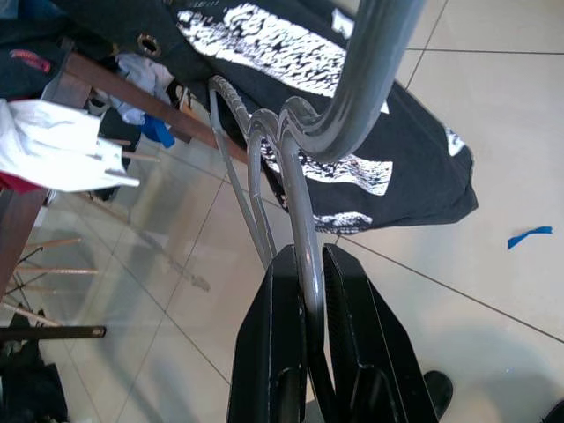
Between the spot at column 545, row 260 and the spot at column 50, row 100, how far is it, in cm? A rough figure will do. Don't use digits. ninety-eight centimetres
is the spot at column 142, row 77 nearer to camera compared to the spot at column 540, row 218
Yes or no? no
Estimate depth: the spot at column 545, row 260. (in cm) A rough figure will do. Don't use digits. sixty-eight centimetres
What's the depth to the spot at column 528, row 269, in cm? A rough figure will do. Don't use digits. sixty-nine centimetres
Between the spot at column 336, row 382 and the spot at column 50, row 100, how much farther out is the latter, in cm? A rough figure will do. Don't use digits. sixty centimetres
What's the 3D distance the spot at column 309, row 300 to the spot at column 142, row 77, in cm? A rough figure will do. Don't use digits. eighty-nine centimetres
Calculate the distance from the spot at column 336, row 382 to the spot at column 540, row 218. (in cm) A rough figure will do. Don't use digits. eighty centimetres
